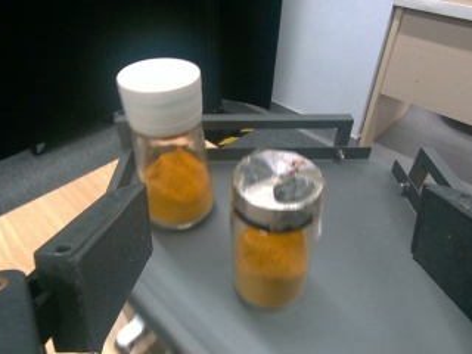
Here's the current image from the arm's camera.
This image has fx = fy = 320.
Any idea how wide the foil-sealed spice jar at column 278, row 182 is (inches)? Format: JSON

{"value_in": 2.1}

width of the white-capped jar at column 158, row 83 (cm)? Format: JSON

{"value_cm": 5.4}

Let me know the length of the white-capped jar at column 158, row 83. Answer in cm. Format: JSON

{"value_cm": 13.7}

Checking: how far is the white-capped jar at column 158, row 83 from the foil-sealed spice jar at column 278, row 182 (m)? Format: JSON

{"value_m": 0.103}

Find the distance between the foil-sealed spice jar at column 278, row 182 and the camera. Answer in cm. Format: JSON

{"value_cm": 18.4}

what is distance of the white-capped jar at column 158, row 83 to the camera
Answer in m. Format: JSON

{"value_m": 0.210}

